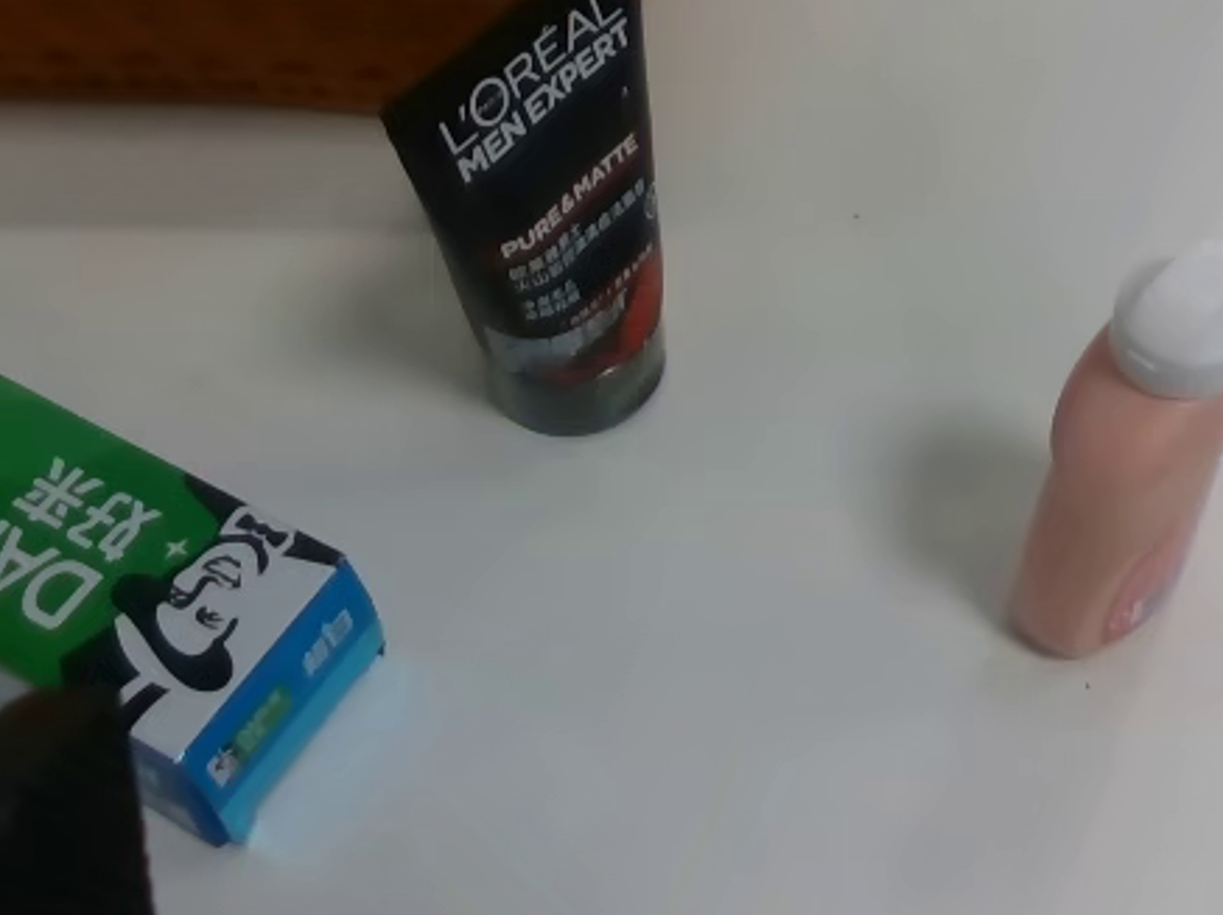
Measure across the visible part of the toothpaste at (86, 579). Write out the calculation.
True span ~ 5.6 cm
Edges: (25, 680), (159, 460)
Apparent span = sqrt((159 - 25)**2 + (680 - 460)**2) = 258 px
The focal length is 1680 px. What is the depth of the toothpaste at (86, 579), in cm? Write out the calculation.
Depth = focal length * true span / apparent span = 1680 * 5.6 / 258 = 36.5 cm
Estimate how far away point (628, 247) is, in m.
0.404
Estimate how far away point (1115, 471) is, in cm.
34.5
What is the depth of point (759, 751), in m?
0.389
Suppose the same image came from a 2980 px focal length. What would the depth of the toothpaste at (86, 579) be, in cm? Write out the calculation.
Depth = focal length * true span / apparent span = 2980 * 5.6 / 258 = 64.7 cm
